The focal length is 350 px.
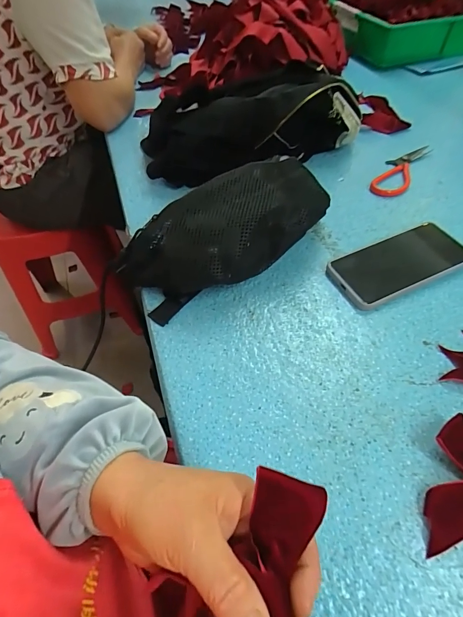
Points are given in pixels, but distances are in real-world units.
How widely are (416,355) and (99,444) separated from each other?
0.301 m

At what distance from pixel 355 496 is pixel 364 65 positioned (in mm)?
902

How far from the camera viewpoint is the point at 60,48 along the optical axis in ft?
1.780

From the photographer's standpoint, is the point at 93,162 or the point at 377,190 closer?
the point at 377,190

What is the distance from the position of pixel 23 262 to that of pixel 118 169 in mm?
478

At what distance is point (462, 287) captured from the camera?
15.64 inches

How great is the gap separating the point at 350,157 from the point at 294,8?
329 millimetres

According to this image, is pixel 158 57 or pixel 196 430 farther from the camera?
pixel 158 57

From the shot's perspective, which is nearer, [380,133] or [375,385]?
[375,385]

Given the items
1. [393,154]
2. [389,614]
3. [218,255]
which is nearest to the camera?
[389,614]

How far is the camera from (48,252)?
0.879 meters

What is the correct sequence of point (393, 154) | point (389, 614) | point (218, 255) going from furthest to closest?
point (393, 154)
point (218, 255)
point (389, 614)

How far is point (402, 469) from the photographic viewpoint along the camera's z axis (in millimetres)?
287

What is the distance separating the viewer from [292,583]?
0.578 feet

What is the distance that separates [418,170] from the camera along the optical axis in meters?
0.536

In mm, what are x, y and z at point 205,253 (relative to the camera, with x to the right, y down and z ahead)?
(-26, -56, 354)

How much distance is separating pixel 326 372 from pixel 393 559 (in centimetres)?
15.1

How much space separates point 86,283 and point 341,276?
46.51 inches

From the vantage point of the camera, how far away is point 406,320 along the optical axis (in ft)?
1.231

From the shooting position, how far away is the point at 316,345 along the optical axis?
362 millimetres

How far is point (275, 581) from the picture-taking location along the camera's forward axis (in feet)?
0.581

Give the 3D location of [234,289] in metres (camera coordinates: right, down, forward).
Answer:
(0.004, -0.022, 0.410)

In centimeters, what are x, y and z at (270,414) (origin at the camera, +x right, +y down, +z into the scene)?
(3.6, 9.8, 32.0)
